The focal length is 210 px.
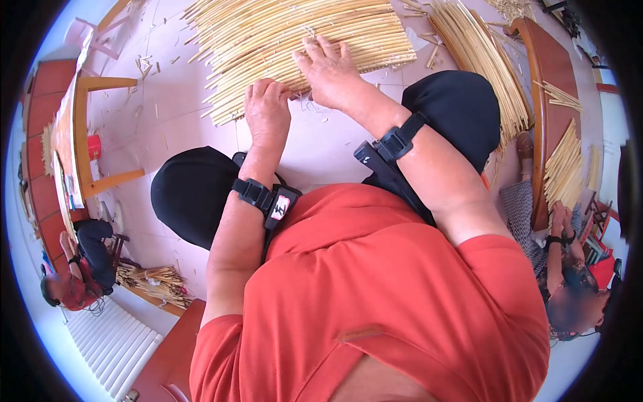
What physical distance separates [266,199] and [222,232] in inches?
3.53

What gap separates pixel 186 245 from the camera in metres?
0.89

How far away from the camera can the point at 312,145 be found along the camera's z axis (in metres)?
0.69

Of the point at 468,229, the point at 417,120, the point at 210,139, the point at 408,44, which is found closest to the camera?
the point at 468,229

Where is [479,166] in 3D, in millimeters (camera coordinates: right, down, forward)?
(264, -43, 266)

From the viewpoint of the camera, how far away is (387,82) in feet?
1.93

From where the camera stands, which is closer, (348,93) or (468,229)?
(468,229)

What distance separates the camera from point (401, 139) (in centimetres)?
24.2

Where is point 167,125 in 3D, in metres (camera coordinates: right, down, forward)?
(-0.684, -0.298, 0.693)

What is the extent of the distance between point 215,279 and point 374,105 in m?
0.32

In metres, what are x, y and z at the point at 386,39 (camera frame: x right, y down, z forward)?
(0.124, -0.285, 0.292)

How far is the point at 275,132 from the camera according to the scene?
31.2 cm

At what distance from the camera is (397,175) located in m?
0.29

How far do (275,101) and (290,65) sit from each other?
0.333ft

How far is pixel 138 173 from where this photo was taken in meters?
0.79

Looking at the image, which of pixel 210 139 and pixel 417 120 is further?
pixel 210 139

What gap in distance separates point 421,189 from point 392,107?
121mm

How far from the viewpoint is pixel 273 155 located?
0.32 m

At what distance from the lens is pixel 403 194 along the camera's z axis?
0.32 meters

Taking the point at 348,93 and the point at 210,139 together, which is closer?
the point at 348,93

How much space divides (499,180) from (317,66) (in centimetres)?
86.4

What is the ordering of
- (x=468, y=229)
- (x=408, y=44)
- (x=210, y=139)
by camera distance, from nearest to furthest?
1. (x=468, y=229)
2. (x=408, y=44)
3. (x=210, y=139)

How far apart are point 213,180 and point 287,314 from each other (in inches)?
11.60
